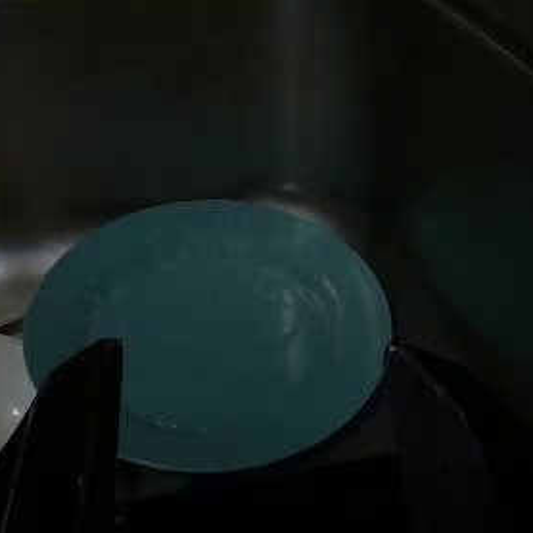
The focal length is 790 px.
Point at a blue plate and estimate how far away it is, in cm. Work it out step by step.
Pixel: (254, 324)
Opposite edges: (25, 336), (390, 336)
Size in the image = 390 - 25 = 365 px
True size ≈ 20.0 cm
Depth = focal length * true size / size in the image = 790 * 20.0 / 365 = 43.3 cm
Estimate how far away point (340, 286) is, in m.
0.46
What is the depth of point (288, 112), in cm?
48.0
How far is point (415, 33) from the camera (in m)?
0.40
